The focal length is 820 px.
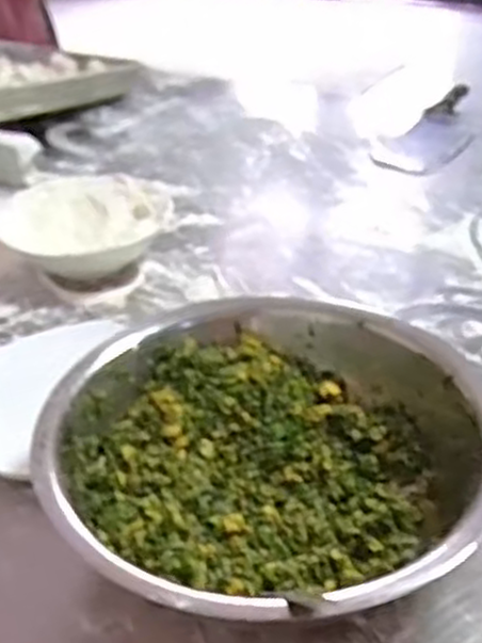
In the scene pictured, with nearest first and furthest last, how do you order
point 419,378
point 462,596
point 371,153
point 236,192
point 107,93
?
point 462,596 < point 419,378 < point 236,192 < point 371,153 < point 107,93

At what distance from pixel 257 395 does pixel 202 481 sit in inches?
3.37

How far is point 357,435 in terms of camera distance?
0.58 m

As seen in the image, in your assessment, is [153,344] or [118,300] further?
[118,300]

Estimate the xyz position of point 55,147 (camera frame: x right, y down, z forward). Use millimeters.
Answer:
(-241, -225, 1092)

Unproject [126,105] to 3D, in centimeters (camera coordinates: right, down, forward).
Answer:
(-16.5, -30.9, 121.1)

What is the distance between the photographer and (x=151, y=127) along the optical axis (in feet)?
3.74

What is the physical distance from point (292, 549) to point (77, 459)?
0.482 ft

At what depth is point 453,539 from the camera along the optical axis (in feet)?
1.42

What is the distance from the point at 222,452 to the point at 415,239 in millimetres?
396

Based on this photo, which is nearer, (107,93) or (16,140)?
(16,140)

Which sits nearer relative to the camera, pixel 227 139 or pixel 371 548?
pixel 371 548

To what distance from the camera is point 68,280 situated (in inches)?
32.10

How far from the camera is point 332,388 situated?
0.61 metres

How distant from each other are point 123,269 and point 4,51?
0.69 meters

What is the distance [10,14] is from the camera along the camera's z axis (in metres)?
1.58

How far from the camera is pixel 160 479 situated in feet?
1.72

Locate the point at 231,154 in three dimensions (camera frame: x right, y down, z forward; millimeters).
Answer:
(-12, -210, 1063)

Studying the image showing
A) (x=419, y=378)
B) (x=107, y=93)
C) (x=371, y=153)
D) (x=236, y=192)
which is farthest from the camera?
(x=107, y=93)

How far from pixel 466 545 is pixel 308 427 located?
0.592 ft

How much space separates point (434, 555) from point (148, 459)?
7.85 inches

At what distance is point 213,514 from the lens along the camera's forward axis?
0.52 metres

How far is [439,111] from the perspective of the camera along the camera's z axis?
1.12m
